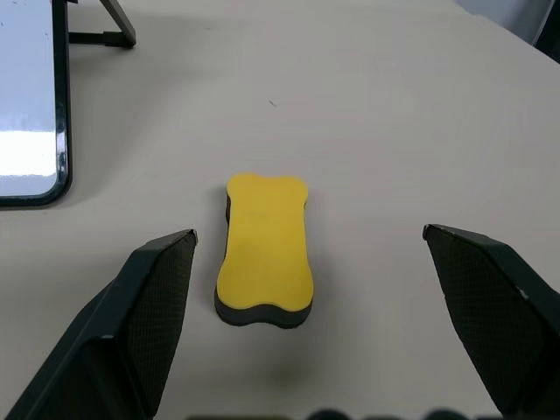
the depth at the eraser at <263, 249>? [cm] Roughly 13 centimeters.
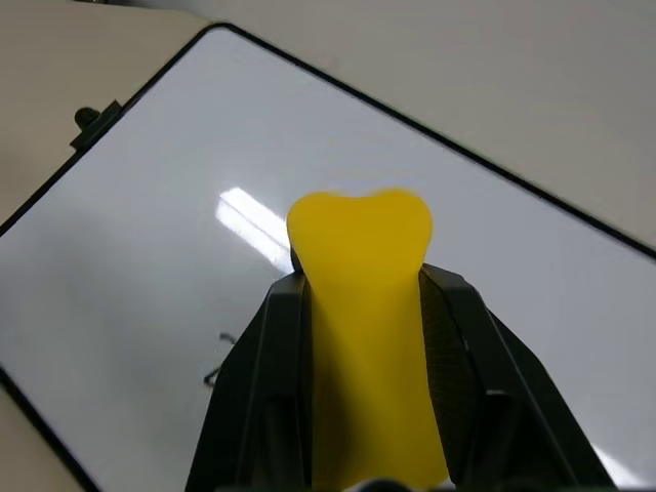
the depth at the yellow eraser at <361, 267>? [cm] Roughly 10 centimeters.
